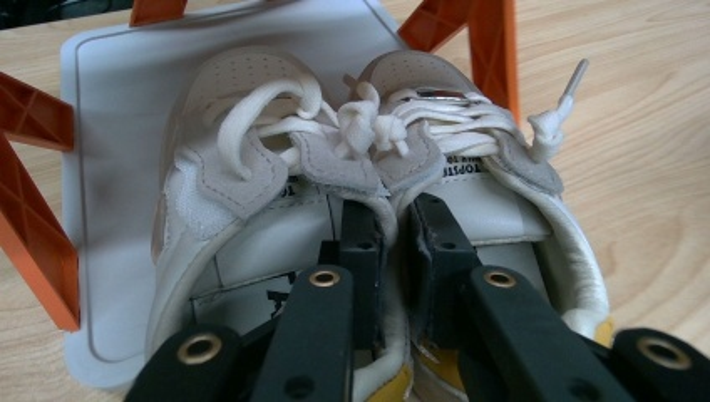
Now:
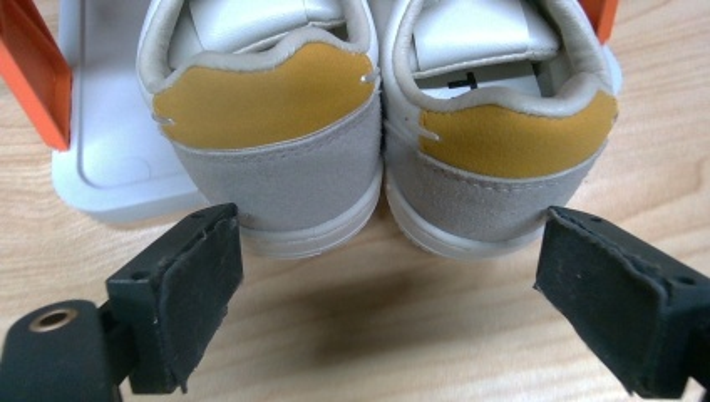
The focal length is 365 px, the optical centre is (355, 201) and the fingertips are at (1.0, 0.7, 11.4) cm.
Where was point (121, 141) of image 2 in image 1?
[128, 310]
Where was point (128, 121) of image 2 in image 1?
[132, 290]
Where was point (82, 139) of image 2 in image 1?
[91, 316]
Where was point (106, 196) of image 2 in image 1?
[118, 370]
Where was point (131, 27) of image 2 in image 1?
[129, 202]
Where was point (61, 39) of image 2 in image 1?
[65, 221]
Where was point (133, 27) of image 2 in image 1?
[131, 202]
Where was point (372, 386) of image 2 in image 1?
out of view
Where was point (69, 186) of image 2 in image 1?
[81, 365]
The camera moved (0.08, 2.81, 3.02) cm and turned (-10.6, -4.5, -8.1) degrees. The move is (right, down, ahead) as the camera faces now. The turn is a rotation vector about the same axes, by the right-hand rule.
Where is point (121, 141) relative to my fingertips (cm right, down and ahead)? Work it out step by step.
Match in image 1: (128, 310)
Lens distortion: small
Corrected for the turn = (128, 310) rotated by (10.6, 4.5, 8.1) degrees = (164, 208)
Parallax in y = 208 - 141 = 67 px
Pixels from centre = 208 - 201 = 7 px
Depth = (focal length * move down - pixels from centre * move ahead) / parallax = (365 * 2.81 - 7 * 3.02) / 67 = (1025.65 - 21.14) / 67 = 1004.51 / 67 = 15.0 cm
Right of the camera = (x - centre x) * depth / focal length = (121 - 355) * 15.0 / 365 = -9.6 cm
Down from the camera = (y - centre y) * depth / focal length = (141 - 201) * 15.0 / 365 = -2.5 cm
From the fingertips = (right, down, depth) - fingertips = (-9.6, -2.5, 15.0) - (1.0, 0.7, 11.4) = (-10.6, -3.2, 3.6) cm
Between the fingers? no
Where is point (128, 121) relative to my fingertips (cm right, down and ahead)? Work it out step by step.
Match in image 1: (132, 290)
Lens distortion: small
Corrected for the turn = (132, 290) rotated by (10.6, 4.5, 8.1) degrees = (168, 191)
Parallax in y = 191 - 121 = 70 px
Pixels from centre = 191 - 201 = -10 px
Depth = (focal length * move down - pixels from centre * move ahead) / parallax = (365 * 2.81 - (-10) * 3.02) / 70 = (1025.65 - (-30.2)) / 70 = 1055.85 / 70 = 15.1 cm
Right of the camera = (x - centre x) * depth / focal length = (128 - 355) * 15.1 / 365 = -9.4 cm
Down from the camera = (y - centre y) * depth / focal length = (121 - 201) * 15.1 / 365 = -3.3 cm
From the fingertips = (right, down, depth) - fingertips = (-9.4, -3.3, 15.1) - (1.0, 0.7, 11.4) = (-10.4, -4.0, 3.7) cm
Between the fingers? no
